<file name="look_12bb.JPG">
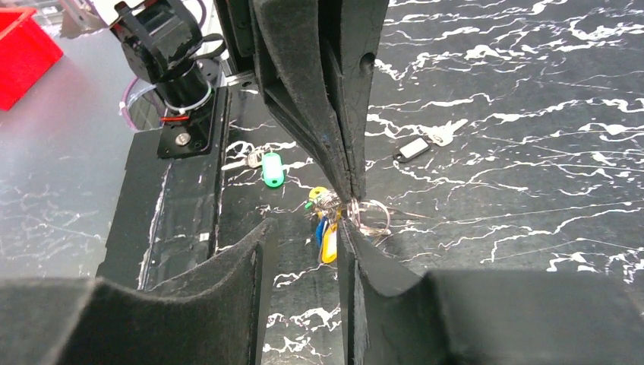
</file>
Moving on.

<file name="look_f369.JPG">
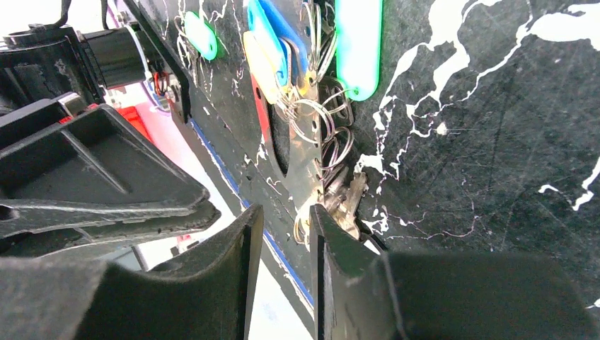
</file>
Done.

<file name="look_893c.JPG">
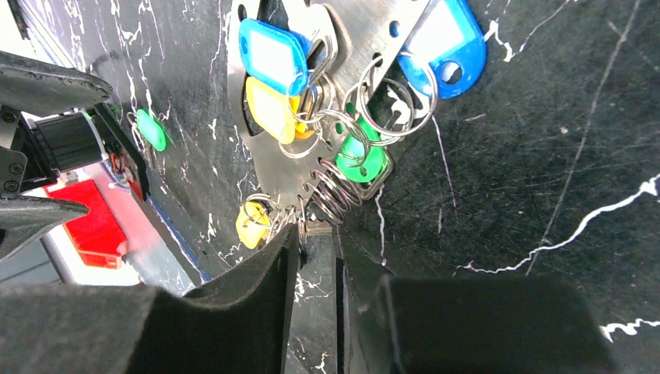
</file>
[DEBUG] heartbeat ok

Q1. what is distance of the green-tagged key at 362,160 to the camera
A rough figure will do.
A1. around 12 centimetres

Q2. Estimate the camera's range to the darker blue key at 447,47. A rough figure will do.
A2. around 9 centimetres

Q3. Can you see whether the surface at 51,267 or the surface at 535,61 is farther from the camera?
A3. the surface at 51,267

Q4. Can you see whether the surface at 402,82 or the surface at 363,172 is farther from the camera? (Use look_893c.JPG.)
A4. the surface at 363,172

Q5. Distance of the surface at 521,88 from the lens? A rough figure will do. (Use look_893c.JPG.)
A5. around 8 centimetres

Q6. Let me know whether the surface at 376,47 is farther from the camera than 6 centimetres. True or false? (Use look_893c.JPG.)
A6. true

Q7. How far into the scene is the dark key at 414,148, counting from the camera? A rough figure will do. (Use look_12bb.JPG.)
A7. around 38 centimetres

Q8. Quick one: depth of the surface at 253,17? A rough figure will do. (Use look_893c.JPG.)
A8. around 14 centimetres

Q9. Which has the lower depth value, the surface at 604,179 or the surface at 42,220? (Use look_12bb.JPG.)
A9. the surface at 604,179

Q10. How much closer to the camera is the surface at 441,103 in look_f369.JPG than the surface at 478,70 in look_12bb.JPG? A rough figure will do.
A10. 33 centimetres

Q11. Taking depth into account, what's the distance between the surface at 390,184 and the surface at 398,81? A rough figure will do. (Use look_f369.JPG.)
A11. around 5 centimetres

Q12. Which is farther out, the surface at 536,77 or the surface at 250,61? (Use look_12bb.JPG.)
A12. the surface at 536,77

